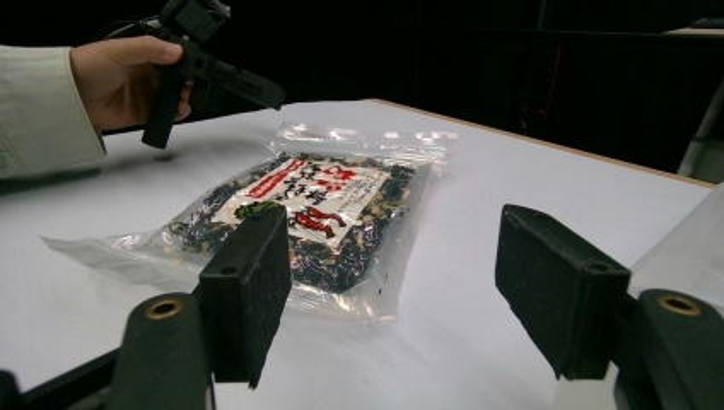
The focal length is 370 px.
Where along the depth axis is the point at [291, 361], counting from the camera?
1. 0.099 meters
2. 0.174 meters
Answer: 2
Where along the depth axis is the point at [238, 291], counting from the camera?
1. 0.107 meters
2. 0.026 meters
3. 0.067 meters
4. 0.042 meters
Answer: 3
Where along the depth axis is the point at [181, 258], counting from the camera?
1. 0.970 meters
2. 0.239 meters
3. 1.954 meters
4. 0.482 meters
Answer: 2
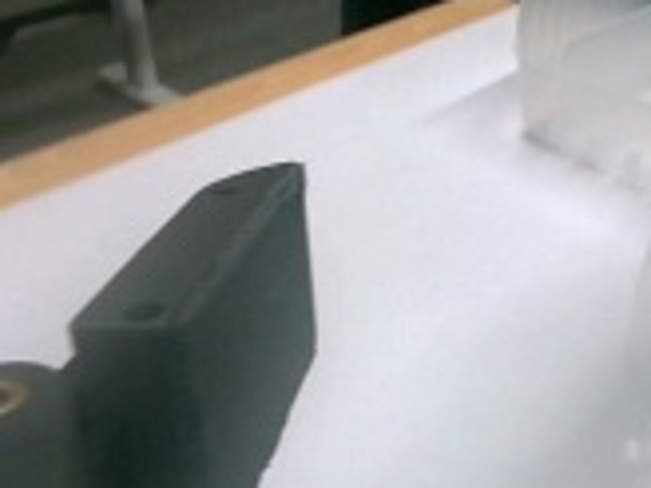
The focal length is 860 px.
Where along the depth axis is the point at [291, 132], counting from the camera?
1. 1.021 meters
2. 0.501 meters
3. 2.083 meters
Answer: 2
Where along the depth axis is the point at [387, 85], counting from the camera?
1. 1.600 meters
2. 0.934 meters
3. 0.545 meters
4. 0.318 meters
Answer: 3
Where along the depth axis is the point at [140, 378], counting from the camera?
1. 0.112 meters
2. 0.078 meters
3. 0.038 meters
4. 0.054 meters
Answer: 2
